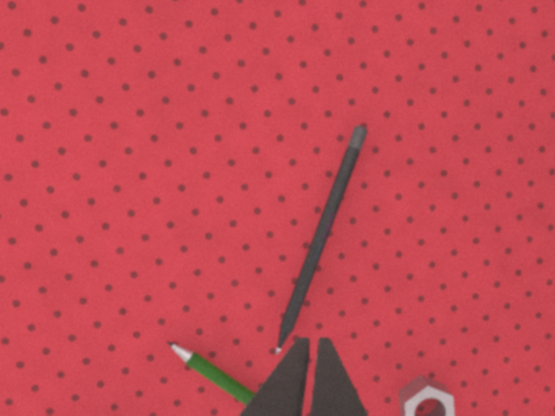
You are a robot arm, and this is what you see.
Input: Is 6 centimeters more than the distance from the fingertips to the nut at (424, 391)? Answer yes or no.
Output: No.
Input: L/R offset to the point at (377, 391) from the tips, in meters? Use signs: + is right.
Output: 0.026
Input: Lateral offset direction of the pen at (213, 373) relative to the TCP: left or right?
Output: left
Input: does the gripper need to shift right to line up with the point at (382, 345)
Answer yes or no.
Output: Yes.
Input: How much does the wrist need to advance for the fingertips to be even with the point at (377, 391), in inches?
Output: 3.6
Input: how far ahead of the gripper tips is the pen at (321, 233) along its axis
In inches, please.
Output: 3.8
